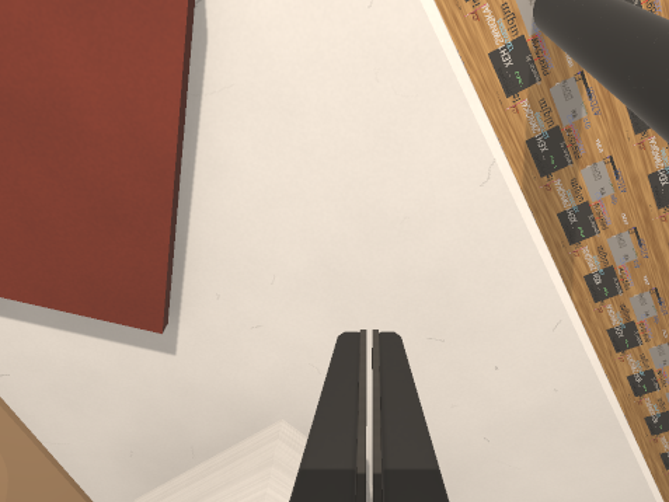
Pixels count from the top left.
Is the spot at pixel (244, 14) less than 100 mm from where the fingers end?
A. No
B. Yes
B
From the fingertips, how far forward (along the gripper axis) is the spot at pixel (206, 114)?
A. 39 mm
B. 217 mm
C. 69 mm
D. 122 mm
A
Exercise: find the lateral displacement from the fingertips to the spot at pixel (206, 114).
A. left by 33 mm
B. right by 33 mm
A
